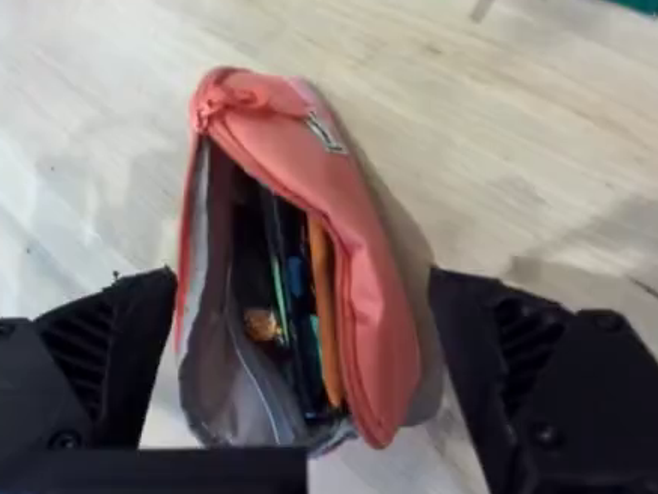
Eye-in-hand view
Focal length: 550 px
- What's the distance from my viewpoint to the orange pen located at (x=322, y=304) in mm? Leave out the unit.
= 297
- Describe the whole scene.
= A coral and grey fabric pouch rests on a light wooden surface, with dark and orange pen-like items visible inside. Black gripper fingers reach in from the left and right, and a bit of green shows at the top right corner.
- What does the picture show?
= A coral-coloured fabric pouch holding pens and other small items sits on a pale wooden surface between two black gripper fingers.
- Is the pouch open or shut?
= Open
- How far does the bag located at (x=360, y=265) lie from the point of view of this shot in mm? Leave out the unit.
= 263
